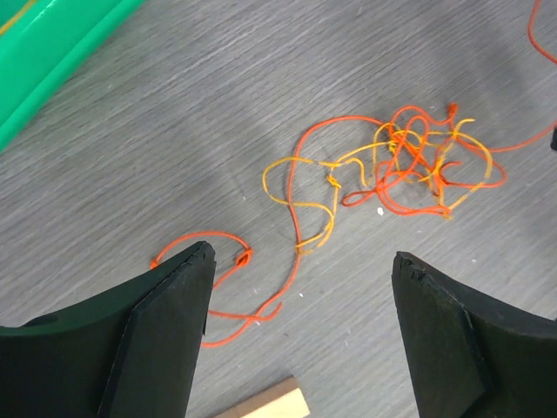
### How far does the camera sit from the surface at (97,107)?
Around 21.3 centimeters

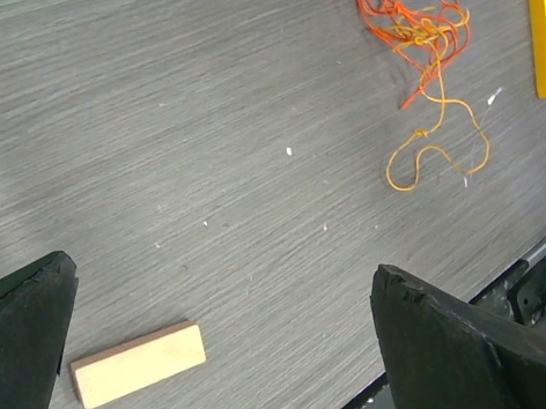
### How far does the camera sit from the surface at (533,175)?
Around 50.6 centimeters

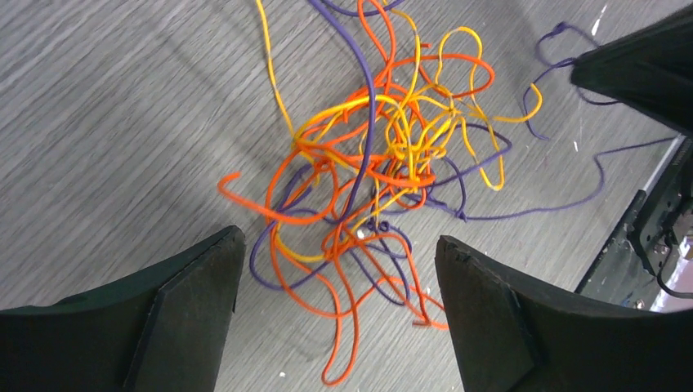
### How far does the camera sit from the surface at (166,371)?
Around 8.5 centimeters

